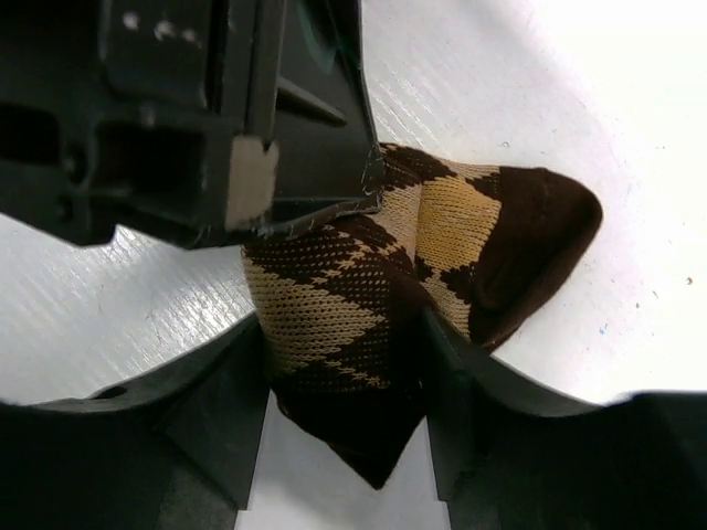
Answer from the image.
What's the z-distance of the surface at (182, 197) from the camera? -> Around 4.9 cm.
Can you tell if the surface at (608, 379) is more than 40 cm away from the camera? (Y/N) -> N.
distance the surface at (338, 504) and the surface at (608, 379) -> Around 10.9 cm.
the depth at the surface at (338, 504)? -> Around 15.4 cm.
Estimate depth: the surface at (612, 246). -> Around 16.1 cm.
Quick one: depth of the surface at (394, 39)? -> Around 16.0 cm.
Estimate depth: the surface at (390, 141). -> Around 15.9 cm.
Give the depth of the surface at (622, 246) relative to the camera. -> Around 16.1 cm.
